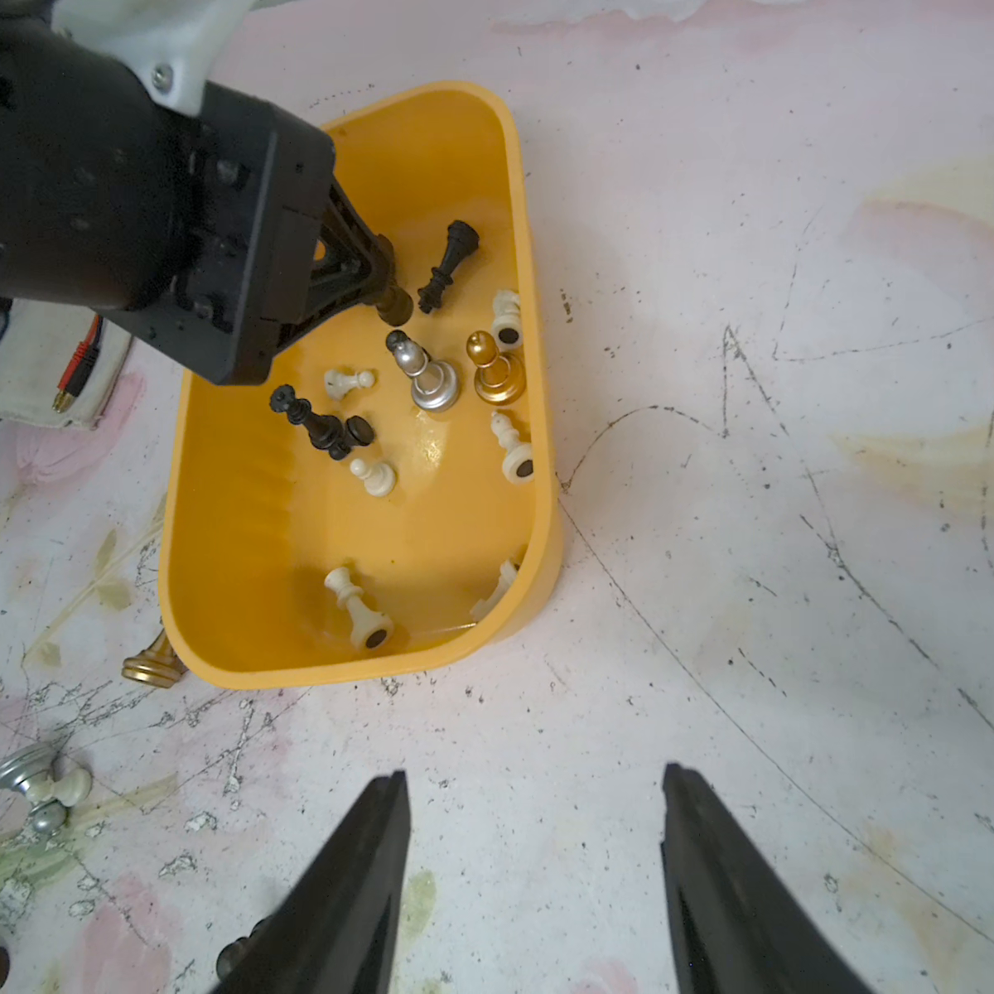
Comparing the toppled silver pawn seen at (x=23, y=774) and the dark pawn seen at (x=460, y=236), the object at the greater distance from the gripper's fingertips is the toppled silver pawn.
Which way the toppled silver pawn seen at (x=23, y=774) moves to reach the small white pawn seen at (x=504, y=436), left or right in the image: right.
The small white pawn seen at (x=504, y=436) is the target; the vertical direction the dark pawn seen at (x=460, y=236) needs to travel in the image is down.
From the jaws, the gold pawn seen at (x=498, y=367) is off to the left as seen in the photo.
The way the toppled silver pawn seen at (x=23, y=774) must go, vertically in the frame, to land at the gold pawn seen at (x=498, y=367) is up.
